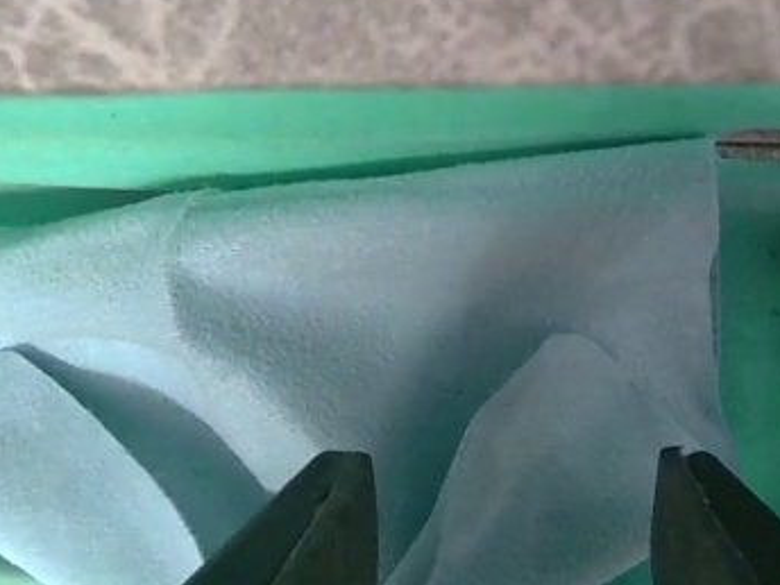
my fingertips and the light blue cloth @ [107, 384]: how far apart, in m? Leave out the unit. 0.062
